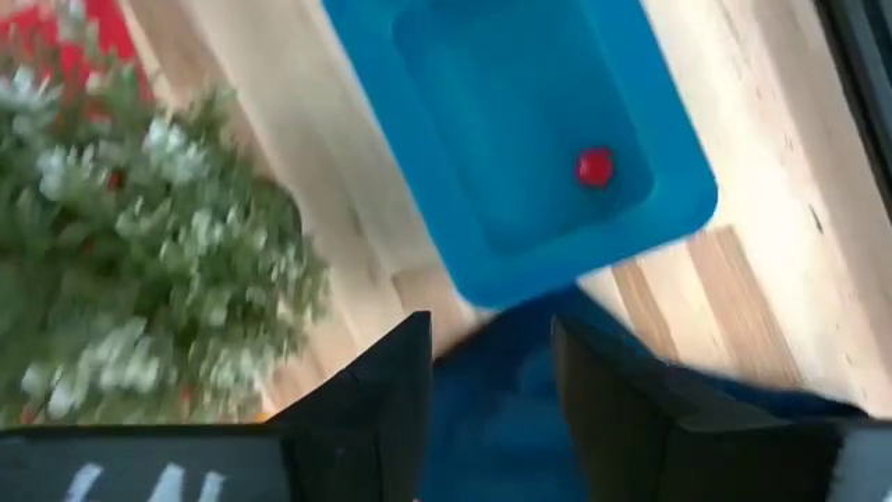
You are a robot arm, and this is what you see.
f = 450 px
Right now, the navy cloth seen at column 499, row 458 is twenty-three centimetres from the gripper tips.
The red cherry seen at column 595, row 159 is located seventeen centimetres from the end effector's fingertips.
